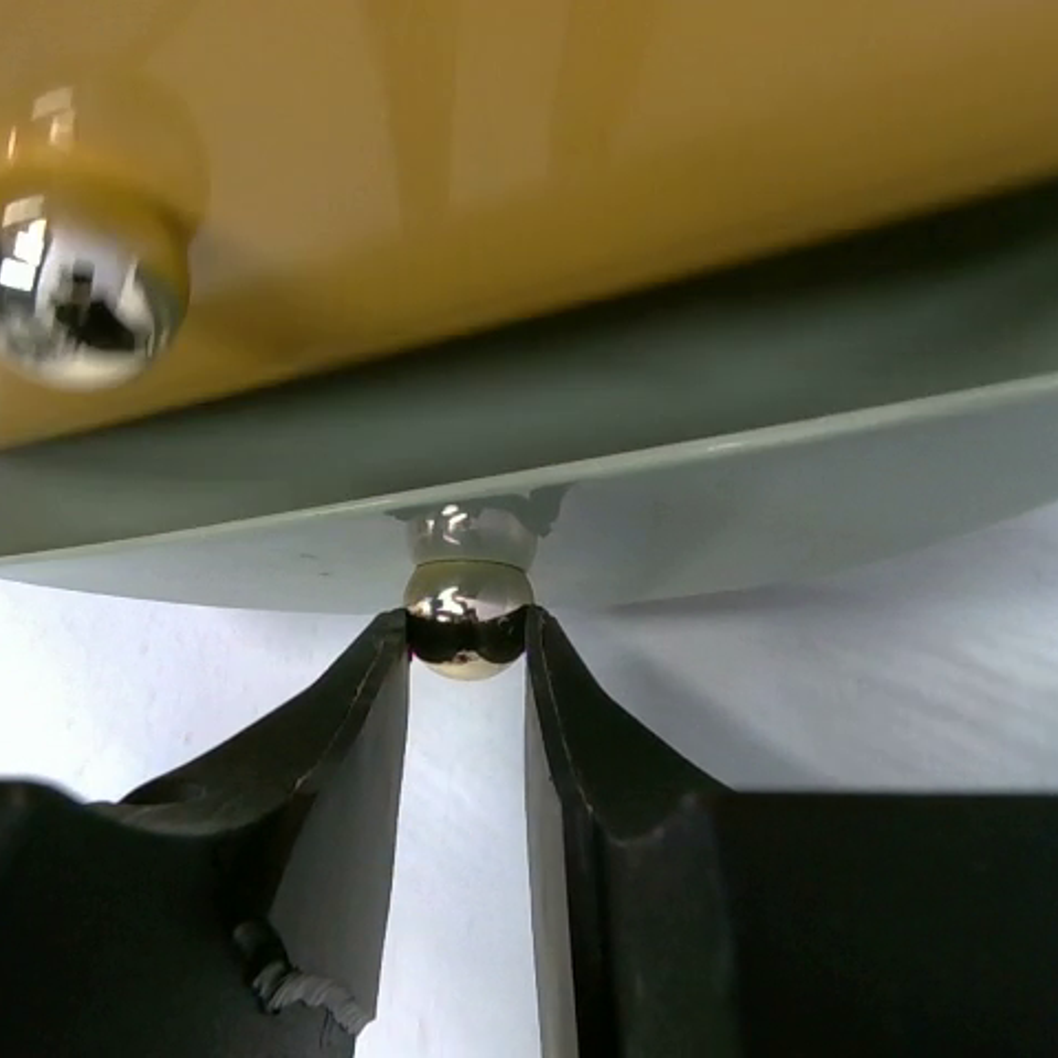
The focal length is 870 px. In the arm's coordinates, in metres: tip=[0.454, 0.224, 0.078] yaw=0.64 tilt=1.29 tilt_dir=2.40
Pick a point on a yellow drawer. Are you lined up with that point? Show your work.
Yellow drawer: pixel (461, 155)
Spot straight below the gripper: (468, 638)
Error right in the picture ≈ 0.041 m
Error up in the picture ≈ 0.035 m
Picture right, in the arm's axes = (cos(yaw), sin(yaw)) = (cos(0.64), sin(0.64)) = (0.802, 0.597)
Picture up, in the arm's axes = (-sin(yaw), cos(yaw)) = (-0.597, 0.802)
Move = error right × picture right + error up × picture up = 0.041 × (0.802, 0.597) + 0.035 × (-0.597, 0.802) = (0.012, 0.053) m
Target = tip + move = (0.454, 0.224) + (0.012, 0.053) = (0.466, 0.277) m
Distance to move = √(0.012² + 0.053²) = 0.054 m
Lined up (within 0.02 m)? 0.054 ≥ 0.02, so no
